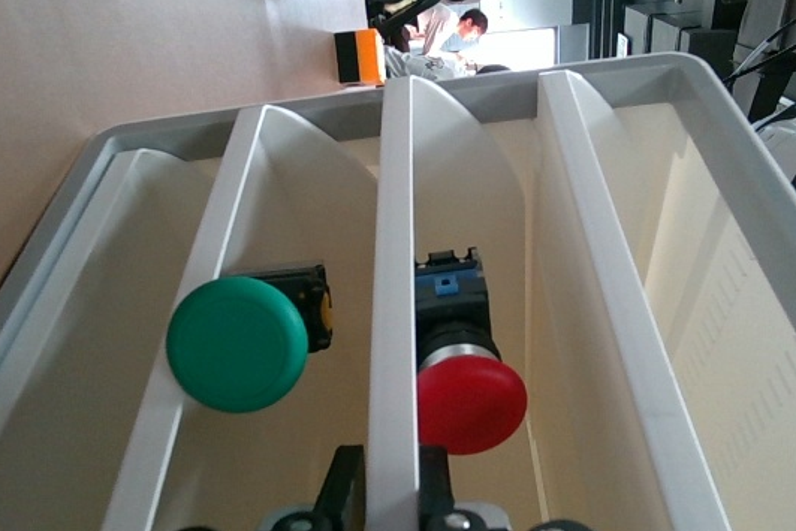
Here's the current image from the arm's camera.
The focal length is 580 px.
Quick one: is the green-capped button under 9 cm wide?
Yes
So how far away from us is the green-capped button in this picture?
Its depth is about 15.7 cm.
